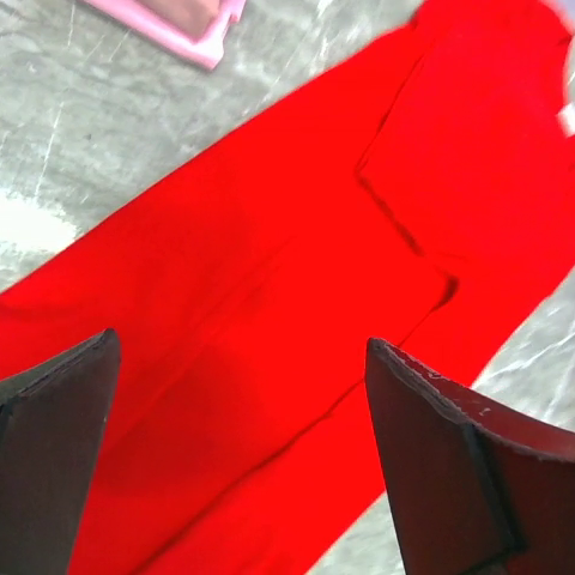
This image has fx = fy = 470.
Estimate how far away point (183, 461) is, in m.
0.299
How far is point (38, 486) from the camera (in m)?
0.097
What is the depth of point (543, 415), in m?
0.465
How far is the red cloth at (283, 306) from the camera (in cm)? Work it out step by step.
Real span ≈ 23.6 cm
Edge pixels: (185, 166), (371, 430)
Apparent span = √((371 − 185)² + (430 − 166)²) = 323 px
Depth = focal length × real span ÷ apparent span = 470 × 23.6 ÷ 323 = 34.3 cm
